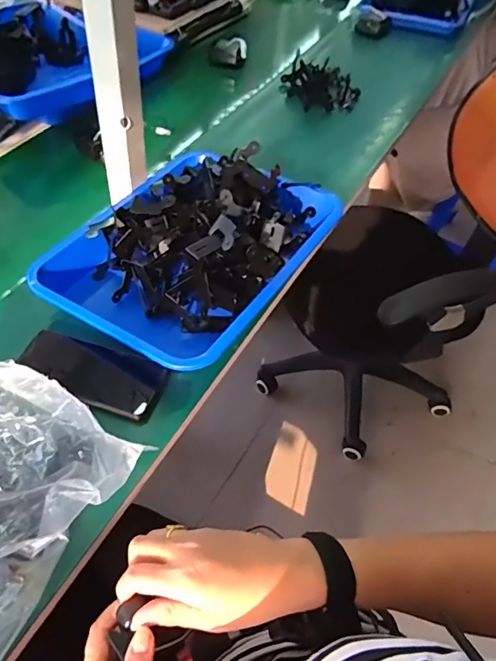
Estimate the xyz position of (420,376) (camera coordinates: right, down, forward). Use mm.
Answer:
(486, 141, 1396)

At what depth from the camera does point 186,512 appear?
124.0cm

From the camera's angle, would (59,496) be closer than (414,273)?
Yes

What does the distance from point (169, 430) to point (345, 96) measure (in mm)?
774

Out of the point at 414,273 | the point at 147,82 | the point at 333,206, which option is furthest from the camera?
the point at 414,273

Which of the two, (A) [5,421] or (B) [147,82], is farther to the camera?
(B) [147,82]

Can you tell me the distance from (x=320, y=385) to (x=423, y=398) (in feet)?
0.980

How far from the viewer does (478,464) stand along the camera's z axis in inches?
53.25

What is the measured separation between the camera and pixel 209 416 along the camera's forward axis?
1.358m

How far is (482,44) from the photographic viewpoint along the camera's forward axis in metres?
1.669

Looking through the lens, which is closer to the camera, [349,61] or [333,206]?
[333,206]

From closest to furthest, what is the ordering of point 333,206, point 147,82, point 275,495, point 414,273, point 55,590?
1. point 55,590
2. point 333,206
3. point 147,82
4. point 275,495
5. point 414,273

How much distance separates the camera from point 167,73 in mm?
1076

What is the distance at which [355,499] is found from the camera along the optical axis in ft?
4.229

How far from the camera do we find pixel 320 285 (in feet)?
3.755

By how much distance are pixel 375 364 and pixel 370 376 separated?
0.120 feet

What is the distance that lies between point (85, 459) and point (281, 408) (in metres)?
0.985

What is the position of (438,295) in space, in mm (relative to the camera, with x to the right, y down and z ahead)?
(332, -55, 891)

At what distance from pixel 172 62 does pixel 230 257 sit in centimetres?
69.3

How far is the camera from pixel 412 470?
1.334 metres

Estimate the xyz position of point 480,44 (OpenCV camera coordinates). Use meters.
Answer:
(0.707, -0.867, 1.674)

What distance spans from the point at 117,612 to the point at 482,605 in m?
0.276

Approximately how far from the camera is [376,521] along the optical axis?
1.275 metres
